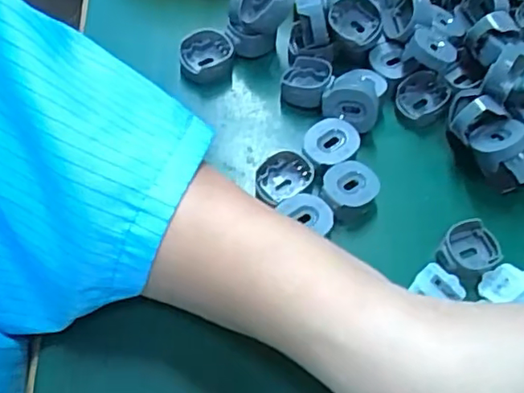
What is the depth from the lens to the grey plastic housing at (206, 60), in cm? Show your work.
Edges: (206, 29), (206, 85)
True size across the view ~ 3.1 cm
Apparent size = 85 - 29 = 56 px
Focal length ~ 570 px
Distance = focal length * true size / apparent size = 570 * 3.1 / 56 = 31.6 cm
